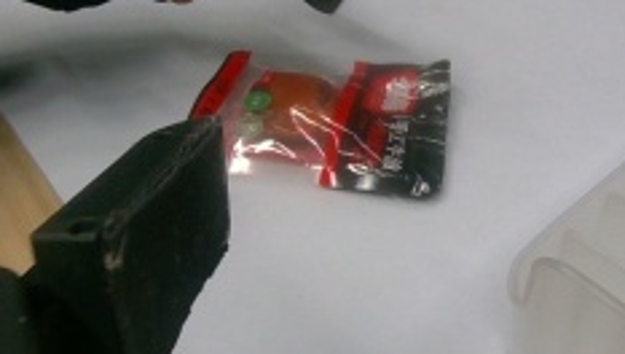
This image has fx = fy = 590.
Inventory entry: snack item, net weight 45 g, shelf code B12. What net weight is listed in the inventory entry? The listed net weight is 45 g.
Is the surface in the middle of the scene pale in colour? Yes, it is.
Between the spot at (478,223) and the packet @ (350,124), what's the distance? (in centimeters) ~9.5 cm
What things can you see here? A shiny snack-like packet, black gripper parts, part of a clear plastic container
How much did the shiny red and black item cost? I can't tell its price from the photo.
